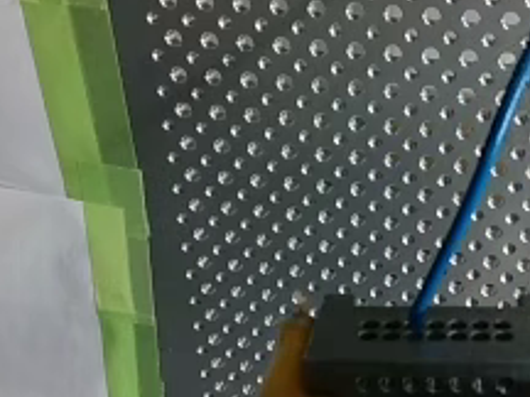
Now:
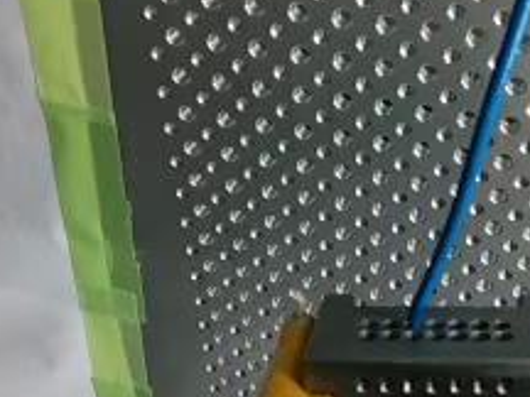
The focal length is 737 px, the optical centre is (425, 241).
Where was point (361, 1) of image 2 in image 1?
[340, 232]
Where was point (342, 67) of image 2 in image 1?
[327, 276]
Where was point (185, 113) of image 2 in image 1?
[208, 313]
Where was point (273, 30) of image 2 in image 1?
[276, 253]
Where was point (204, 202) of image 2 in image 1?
[222, 378]
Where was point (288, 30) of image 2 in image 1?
[286, 253]
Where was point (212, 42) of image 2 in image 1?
[230, 263]
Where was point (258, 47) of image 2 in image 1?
[265, 264]
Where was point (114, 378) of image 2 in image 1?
out of view
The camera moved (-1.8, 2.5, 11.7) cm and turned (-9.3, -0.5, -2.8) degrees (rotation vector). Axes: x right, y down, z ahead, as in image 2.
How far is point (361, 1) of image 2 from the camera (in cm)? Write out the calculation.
Match in image 1: (340, 232)
Lens distortion: small
With the camera's turn undone = (340, 232) rotated by (9.3, 0.5, 2.8) degrees = (349, 107)
Disparity in y = 107 - 1 = 106 px
Pixels from centre = 107 - 241 = -134 px
Depth = (focal length * move down - pixels from centre * move ahead) / disparity = (737 * 2.5 - (-134) * 11.7) / 106 = (1842.5 - (-1567.8)) / 106 = 3410.3 / 106 = 32.2 cm
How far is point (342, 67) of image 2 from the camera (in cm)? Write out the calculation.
Match in image 1: (327, 276)
Lens distortion: small
With the camera's turn undone = (327, 276) rotated by (9.3, 0.5, 2.8) degrees = (334, 151)
Disparity in y = 151 - 67 = 84 px
Pixels from centre = 151 - 241 = -90 px
Depth = (focal length * move down - pixels from centre * move ahead) / disparity = (737 * 2.5 - (-90) * 11.7) / 84 = (1842.5 - (-1053)) / 84 = 2895.5 / 84 = 34.5 cm
